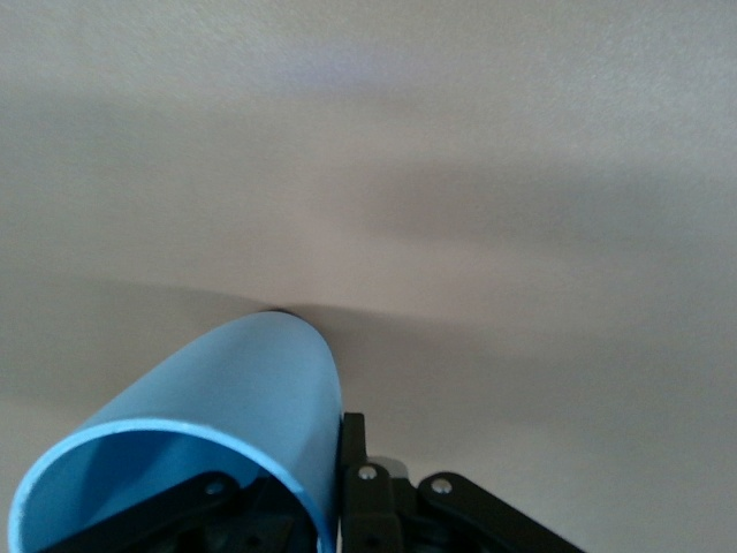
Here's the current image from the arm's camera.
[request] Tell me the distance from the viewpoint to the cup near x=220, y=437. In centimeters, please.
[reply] 9.4 cm from the camera.
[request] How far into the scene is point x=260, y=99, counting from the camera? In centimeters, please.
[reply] Depth: 17.0 cm.
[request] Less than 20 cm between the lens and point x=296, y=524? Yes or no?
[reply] yes
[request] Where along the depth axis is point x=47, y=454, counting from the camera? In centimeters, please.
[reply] 9.8 cm, roughly.
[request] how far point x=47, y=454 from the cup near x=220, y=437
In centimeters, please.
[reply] Around 4.0 cm.
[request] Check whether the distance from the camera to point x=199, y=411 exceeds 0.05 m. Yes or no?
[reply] yes
